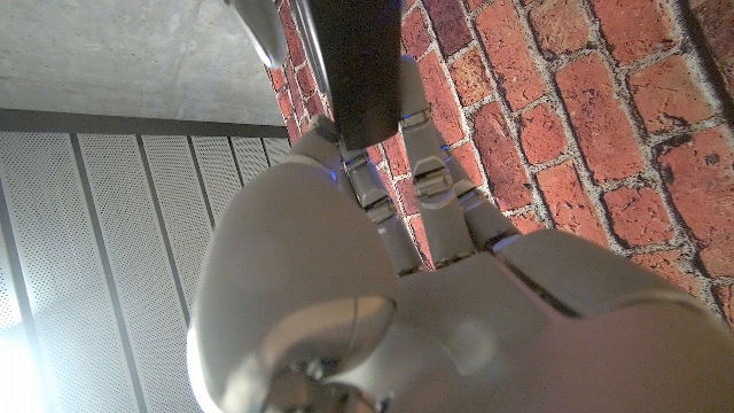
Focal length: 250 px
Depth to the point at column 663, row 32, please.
0.339 metres

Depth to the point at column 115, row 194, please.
1.050 metres

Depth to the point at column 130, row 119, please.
1.153 metres

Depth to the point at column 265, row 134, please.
1.637 metres

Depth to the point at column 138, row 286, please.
1.018 metres

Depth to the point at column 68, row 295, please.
0.886 metres

